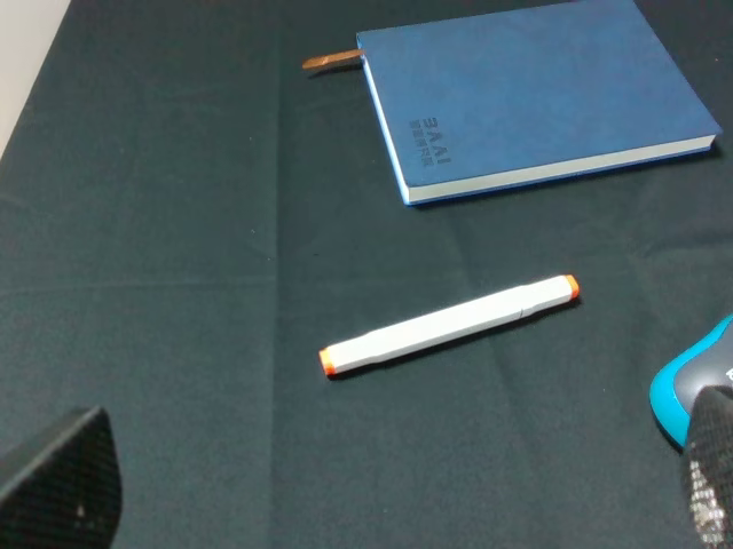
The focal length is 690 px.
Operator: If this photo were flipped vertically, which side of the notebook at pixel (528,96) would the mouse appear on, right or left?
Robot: Right
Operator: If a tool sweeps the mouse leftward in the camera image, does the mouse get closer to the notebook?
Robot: Yes
